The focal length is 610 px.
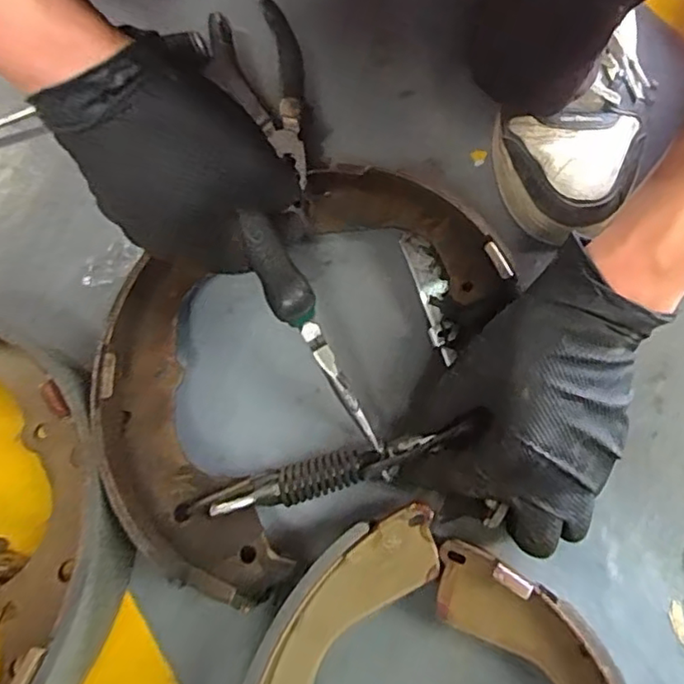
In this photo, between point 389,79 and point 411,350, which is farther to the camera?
point 389,79

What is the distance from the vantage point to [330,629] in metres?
0.356

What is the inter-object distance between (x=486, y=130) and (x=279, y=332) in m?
0.216

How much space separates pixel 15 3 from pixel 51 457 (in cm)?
25.6

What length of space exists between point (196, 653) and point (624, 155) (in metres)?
0.391

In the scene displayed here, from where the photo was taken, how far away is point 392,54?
0.468m

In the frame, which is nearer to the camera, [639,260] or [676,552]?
[639,260]

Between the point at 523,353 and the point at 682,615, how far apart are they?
0.623 ft

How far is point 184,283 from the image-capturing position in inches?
16.07

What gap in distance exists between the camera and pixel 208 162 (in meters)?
0.249

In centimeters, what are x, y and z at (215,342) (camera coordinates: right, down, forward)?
(-7.9, -0.4, 42.7)

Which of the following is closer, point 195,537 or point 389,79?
point 195,537

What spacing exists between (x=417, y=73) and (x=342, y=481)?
1.019 feet

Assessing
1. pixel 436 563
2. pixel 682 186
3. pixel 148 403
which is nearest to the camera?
pixel 682 186

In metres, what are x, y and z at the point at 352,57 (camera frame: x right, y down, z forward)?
(0.008, -0.233, 0.467)

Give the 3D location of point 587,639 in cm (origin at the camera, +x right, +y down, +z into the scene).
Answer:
(12.1, 14.0, 31.4)

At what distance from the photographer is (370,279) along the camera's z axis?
430 mm

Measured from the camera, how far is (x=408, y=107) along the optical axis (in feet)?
1.485

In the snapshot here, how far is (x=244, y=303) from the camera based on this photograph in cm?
42.9

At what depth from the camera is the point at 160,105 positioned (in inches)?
9.11

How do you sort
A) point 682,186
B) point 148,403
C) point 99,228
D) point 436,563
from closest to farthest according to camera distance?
point 682,186, point 436,563, point 148,403, point 99,228

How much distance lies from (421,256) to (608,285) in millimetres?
140

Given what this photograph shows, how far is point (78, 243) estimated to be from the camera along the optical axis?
0.459m
